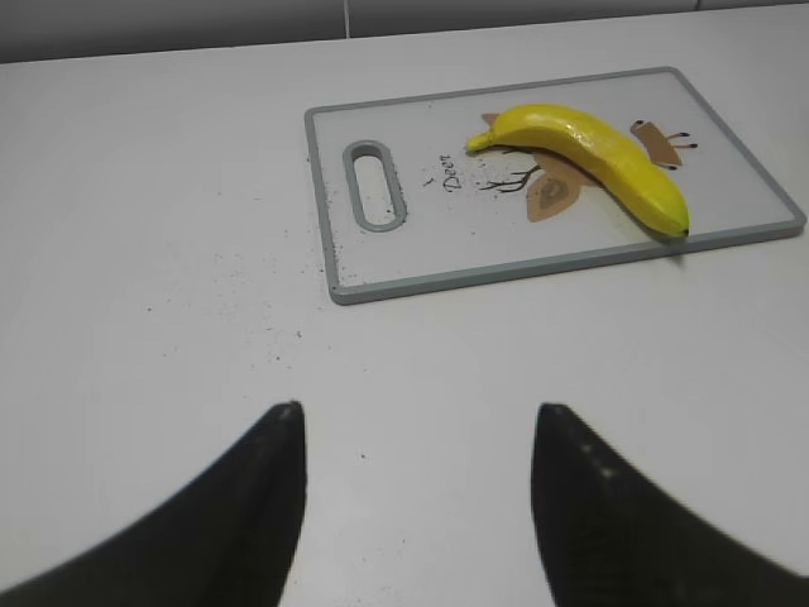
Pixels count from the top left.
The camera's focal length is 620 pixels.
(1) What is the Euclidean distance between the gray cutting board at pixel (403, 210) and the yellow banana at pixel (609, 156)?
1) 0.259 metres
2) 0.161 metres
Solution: 2
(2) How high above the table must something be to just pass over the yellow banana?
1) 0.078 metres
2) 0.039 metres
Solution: 2
